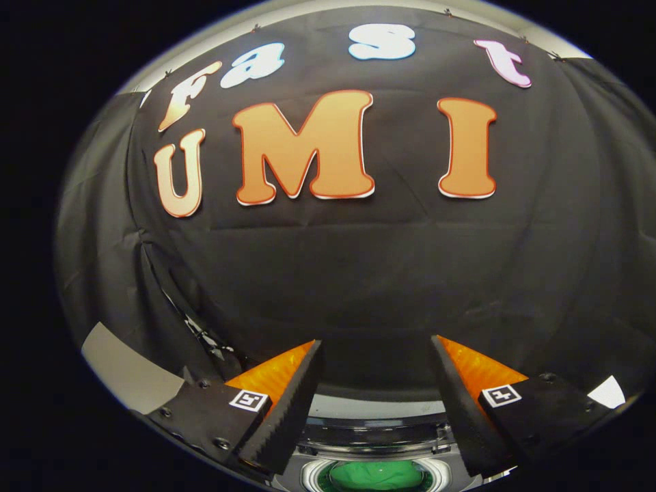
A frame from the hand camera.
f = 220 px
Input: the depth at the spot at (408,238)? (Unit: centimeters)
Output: 55.2 cm
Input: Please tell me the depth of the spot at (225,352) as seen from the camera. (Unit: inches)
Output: 42.1 in
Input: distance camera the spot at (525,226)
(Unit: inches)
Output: 17.8 in
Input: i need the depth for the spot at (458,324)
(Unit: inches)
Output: 24.2 in
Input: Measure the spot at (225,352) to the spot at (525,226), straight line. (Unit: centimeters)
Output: 154.6 cm
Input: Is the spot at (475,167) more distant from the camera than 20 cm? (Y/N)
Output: Y
